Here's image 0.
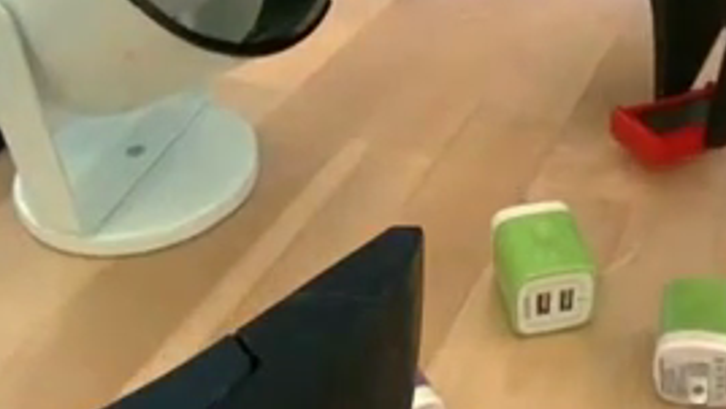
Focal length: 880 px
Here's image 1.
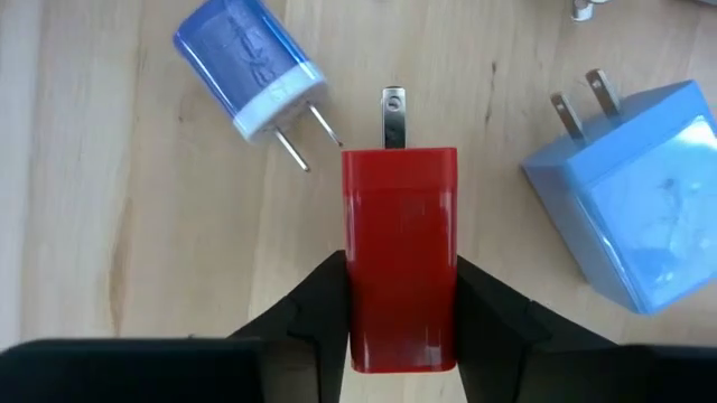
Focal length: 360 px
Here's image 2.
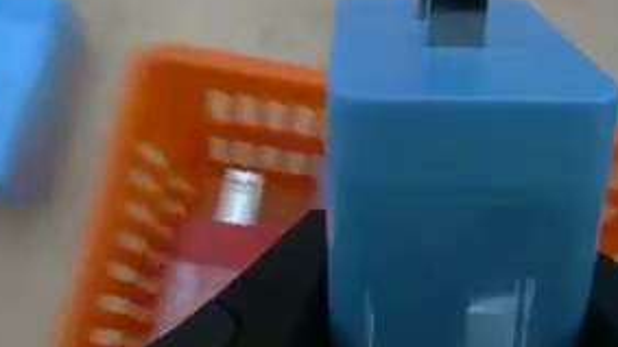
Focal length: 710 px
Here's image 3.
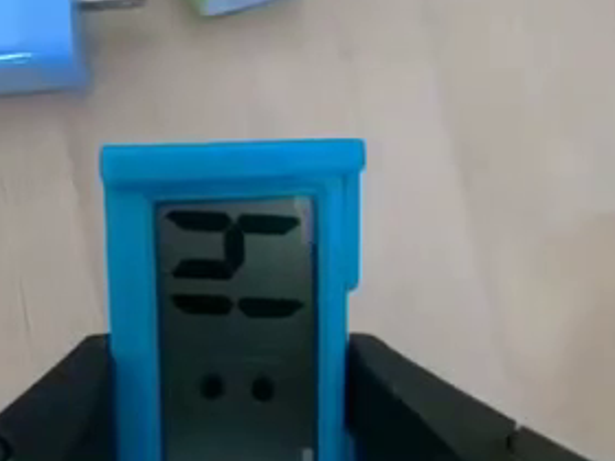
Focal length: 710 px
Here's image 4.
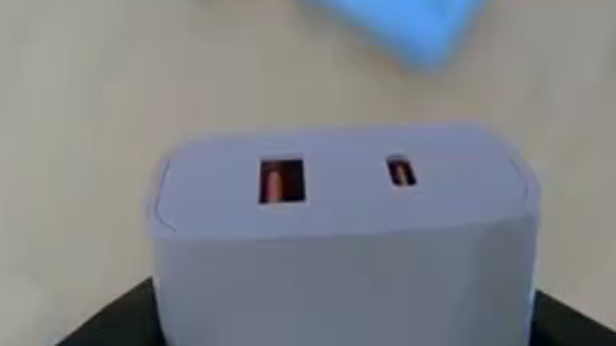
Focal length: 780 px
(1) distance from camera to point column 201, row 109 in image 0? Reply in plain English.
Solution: The camera is 44.3 centimeters from point column 201, row 109 in image 0.
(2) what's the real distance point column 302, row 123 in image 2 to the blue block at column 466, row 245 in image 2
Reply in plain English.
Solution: It comes to 11.3 centimeters.
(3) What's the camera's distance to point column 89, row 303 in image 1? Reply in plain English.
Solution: Its depth is about 12.9 centimeters.
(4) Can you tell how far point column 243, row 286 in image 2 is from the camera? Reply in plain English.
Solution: About 8.0 centimeters.
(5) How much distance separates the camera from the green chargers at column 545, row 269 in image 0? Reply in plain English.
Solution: It's roughly 31.4 centimeters from the lens.
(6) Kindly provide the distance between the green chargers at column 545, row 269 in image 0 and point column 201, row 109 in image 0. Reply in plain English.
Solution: About 20.5 centimeters.
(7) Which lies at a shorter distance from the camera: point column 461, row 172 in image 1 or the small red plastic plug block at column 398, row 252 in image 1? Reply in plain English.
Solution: The small red plastic plug block at column 398, row 252 in image 1, it seems.
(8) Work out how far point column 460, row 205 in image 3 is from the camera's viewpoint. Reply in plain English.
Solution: Somewhere near 18.3 centimeters.
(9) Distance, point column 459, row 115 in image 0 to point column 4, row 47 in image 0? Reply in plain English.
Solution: It's about 21.3 centimeters.
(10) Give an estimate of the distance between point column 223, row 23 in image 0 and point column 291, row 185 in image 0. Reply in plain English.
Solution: Roughly 9.1 centimeters in a straight line.
